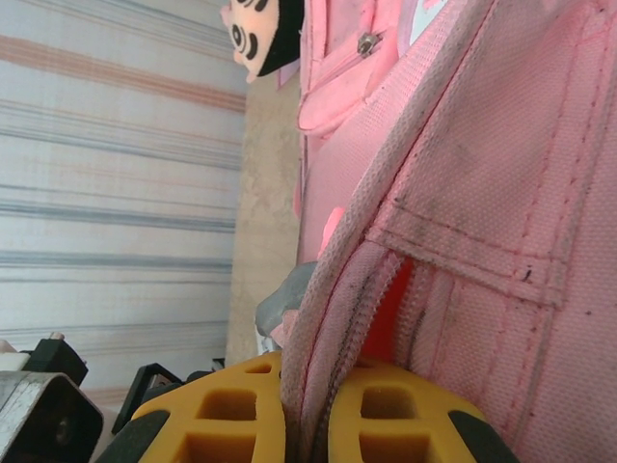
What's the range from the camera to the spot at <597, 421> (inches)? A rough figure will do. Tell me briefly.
From the viewpoint of this photo, the spot at <597, 421> is 3 in away.
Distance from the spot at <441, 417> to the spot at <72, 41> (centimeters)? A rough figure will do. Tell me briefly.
The spot at <72, 41> and the spot at <441, 417> are 71 cm apart.
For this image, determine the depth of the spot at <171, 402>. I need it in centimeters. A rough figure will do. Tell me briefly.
The spot at <171, 402> lies at roughly 7 cm from the camera.
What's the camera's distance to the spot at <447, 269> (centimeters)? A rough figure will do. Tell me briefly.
Measured from the camera, the spot at <447, 269> is 8 cm away.
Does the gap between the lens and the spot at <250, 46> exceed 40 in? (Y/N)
N
